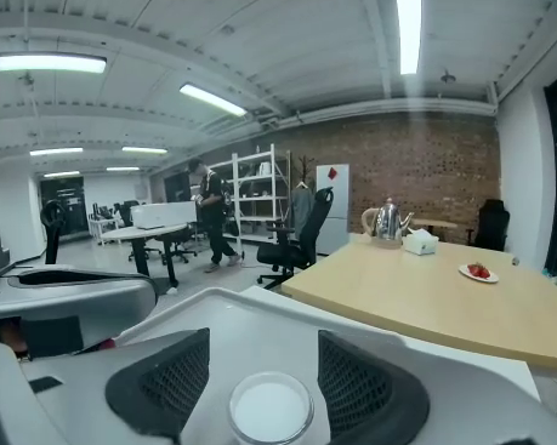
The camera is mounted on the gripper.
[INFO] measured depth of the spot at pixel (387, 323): 313 millimeters
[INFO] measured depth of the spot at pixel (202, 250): 3520 millimeters
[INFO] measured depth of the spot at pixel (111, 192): 4925 millimeters
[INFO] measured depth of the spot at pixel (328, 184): 2905 millimeters
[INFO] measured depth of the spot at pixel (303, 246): 1804 millimeters
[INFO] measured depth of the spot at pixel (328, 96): 2999 millimeters
